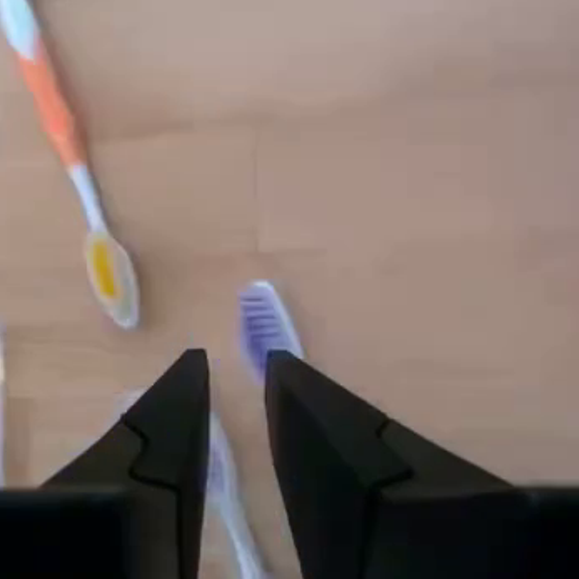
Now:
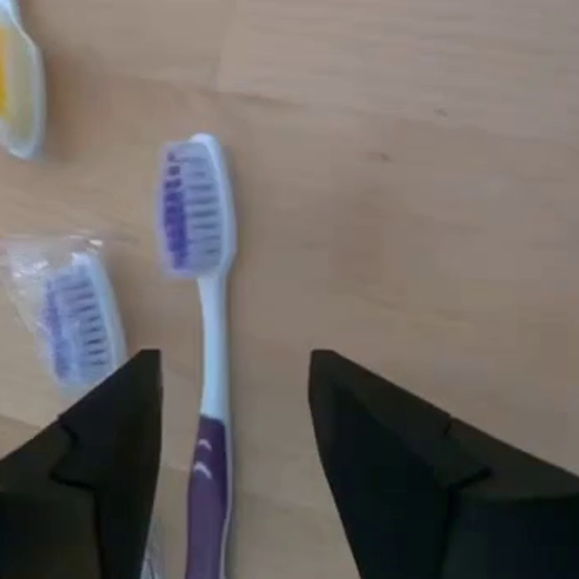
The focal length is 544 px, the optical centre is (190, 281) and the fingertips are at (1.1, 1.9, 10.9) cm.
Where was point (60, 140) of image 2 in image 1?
[152, 310]
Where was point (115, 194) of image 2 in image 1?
[203, 339]
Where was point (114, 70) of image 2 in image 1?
[183, 254]
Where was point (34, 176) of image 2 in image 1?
[137, 341]
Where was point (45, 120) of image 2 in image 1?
[140, 299]
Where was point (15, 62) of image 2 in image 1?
[115, 262]
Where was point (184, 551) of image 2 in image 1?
out of view
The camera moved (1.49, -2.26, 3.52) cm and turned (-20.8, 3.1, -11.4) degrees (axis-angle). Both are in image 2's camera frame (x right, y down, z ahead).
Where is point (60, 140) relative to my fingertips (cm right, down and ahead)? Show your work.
Same point in image 1: (152, 310)
Lens distortion: small
With the camera's turn undone = (152, 310) rotated by (20.8, -3.1, 11.4) degrees = (135, 96)
Disparity in x = 135 - 60 = 75 px
Pixels from centre = 135 - 190 = -55 px
Depth = (focal length * move right - pixels from centre * move ahead) / disparity = (544 * 1.49 - (-55) * 3.52) / 75 = (810.56 - (-193.6)) / 75 = 1004.16 / 75 = 13.4 cm
Right of the camera = (x - centre x) * depth / focal length = (60 - 190) * 13.4 / 544 = -3.2 cm
Down from the camera = (y - centre y) * depth / focal length = (140 - 281) * 13.4 / 544 = -3.5 cm
Offset = (right, down, depth) - fingertips = (-3.2, -3.5, 13.4) - (1.1, 1.9, 10.9) = (-4.3, -5.4, 2.5) cm
Between the fingers? no
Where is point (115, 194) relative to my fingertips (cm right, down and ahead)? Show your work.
Same point in image 1: (203, 339)
Lens distortion: small
With the camera's turn undone = (203, 339) rotated by (20.8, -3.1, 11.4) degrees = (182, 138)
Disparity in x = 182 - 115 = 67 px
Pixels from centre = 182 - 190 = -8 px
Depth = (focal length * move right - pixels from centre * move ahead) / disparity = (544 * 1.49 - (-8) * 3.52) / 67 = (810.56 - (-28.16)) / 67 = 838.72 / 67 = 12.5 cm
Right of the camera = (x - centre x) * depth / focal length = (115 - 190) * 12.5 / 544 = -1.7 cm
Down from the camera = (y - centre y) * depth / focal length = (194 - 281) * 12.5 / 544 = -2.0 cm
Offset = (right, down, depth) - fingertips = (-1.7, -2.0, 12.5) - (1.1, 1.9, 10.9) = (-2.8, -3.9, 1.6) cm
Between the fingers? no
